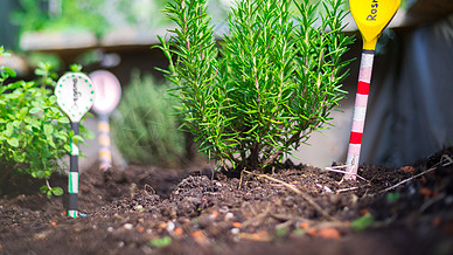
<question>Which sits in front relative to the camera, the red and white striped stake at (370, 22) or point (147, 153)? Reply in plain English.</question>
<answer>That would be the red and white striped stake at (370, 22).</answer>
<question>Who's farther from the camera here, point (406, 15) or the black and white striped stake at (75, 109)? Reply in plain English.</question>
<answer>That's point (406, 15).</answer>
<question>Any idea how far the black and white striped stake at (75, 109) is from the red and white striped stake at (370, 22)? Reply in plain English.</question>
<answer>The distance is about 39.7cm.</answer>
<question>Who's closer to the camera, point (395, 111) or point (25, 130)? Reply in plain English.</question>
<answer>Point (25, 130) is closer to the camera.</answer>
